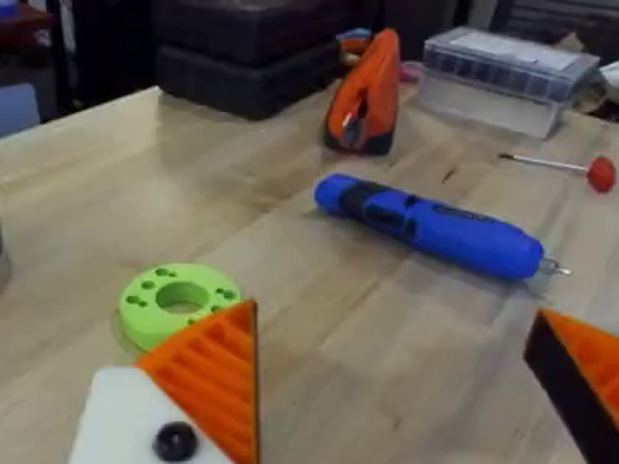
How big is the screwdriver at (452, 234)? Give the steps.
Physical span: about 23.6 cm
Edge pixels: (315, 188), (569, 273)
Span in pixels = sqrt((569 - 315)^2 + (273 - 188)^2) = 268 px
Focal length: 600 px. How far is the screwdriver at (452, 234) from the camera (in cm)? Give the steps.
Depth = focal length * physical span / span in pixels = 600 * 23.6 / 268 = 52.8 cm
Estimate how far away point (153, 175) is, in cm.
61.9
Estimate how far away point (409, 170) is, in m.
0.672
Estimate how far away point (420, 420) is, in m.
0.379
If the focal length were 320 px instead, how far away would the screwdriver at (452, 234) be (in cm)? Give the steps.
Depth = focal length * physical span / span in pixels = 320 * 23.6 / 268 = 28.2 cm
